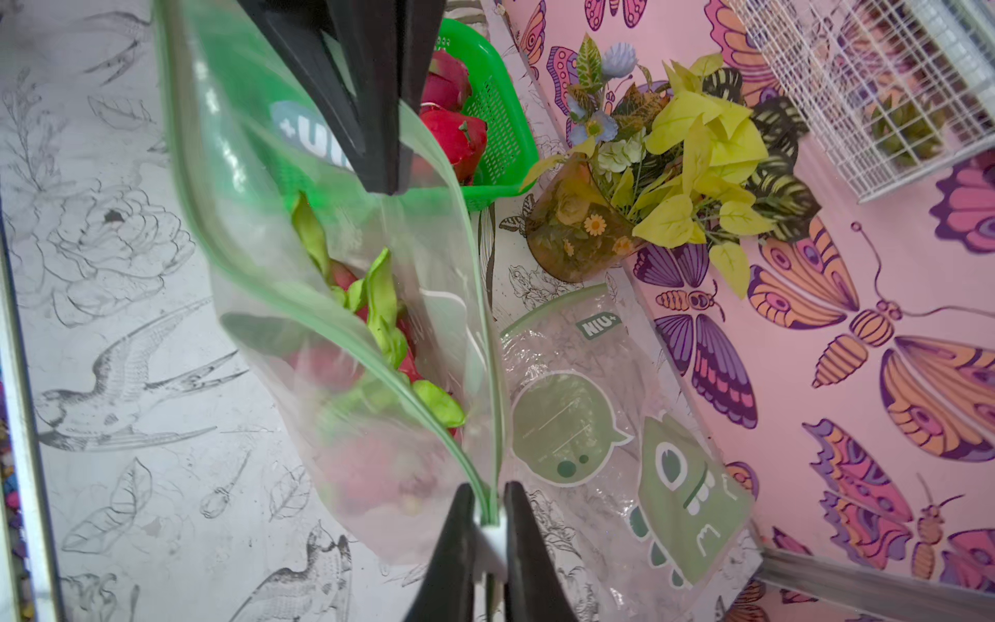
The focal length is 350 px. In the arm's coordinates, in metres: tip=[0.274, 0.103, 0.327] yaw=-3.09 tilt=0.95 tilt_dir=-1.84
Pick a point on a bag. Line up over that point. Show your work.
Bag: pixel (654, 506)
Spot straight below the gripper: (366, 478)
Offset right in the image ~ 0.254 m
Offset up in the image ~ -0.020 m
Image right, in the arm's axes = (cos(yaw), sin(yaw)) = (cos(-3.09), sin(-3.09)) = (-0.999, -0.052)
Image up, in the arm's axes = (-sin(yaw), cos(yaw)) = (0.052, -0.999)
Move = offset right * image right + offset up * image up = 0.254 * (-0.999, -0.052) + (-0.020) * (0.052, -0.999) = (-0.255, 0.007) m
New position = tip + move = (0.274, 0.103) + (-0.255, 0.007) = (0.019, 0.110) m
Length of the move = sqrt((-0.255)**2 + 0.007**2) = 0.255 m
Lined up before moving (within 0.02 m)? 0.255 >= 0.02, so no
